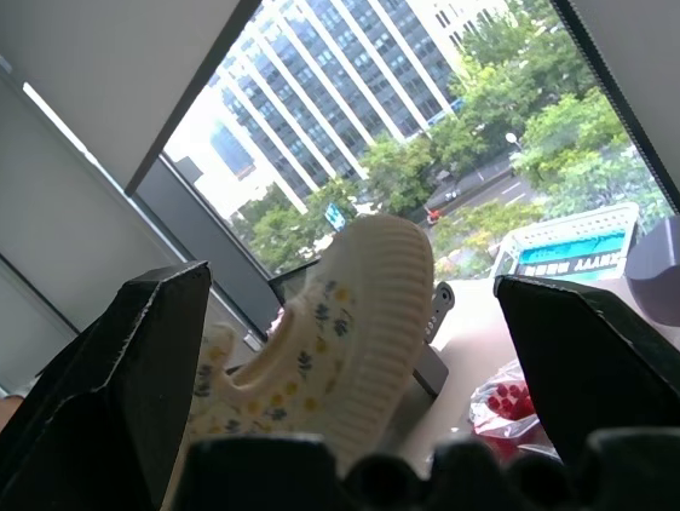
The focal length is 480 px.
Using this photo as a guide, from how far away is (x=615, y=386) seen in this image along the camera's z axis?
68 mm

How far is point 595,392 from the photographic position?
0.07 m

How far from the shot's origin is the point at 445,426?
0.52m

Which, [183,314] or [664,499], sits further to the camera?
[183,314]

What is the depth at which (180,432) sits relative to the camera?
77 millimetres

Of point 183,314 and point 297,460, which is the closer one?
point 297,460

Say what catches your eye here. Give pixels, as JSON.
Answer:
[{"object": "window", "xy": [447, 115]}, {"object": "blue sign", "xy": [574, 257]}]

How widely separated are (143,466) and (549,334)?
0.221 ft

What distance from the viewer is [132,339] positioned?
0.06 meters

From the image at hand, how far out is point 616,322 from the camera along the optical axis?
0.228ft

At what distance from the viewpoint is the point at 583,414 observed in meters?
0.07

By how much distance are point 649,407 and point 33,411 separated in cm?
7.6

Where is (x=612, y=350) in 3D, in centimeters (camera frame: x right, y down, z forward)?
(3.8, 1.3, 6.8)

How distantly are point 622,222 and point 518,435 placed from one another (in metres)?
0.40

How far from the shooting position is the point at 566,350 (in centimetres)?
7.9

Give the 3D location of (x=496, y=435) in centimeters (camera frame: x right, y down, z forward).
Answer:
(13.0, 15.0, 40.2)

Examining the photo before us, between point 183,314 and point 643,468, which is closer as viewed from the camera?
point 643,468

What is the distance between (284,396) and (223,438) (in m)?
0.17
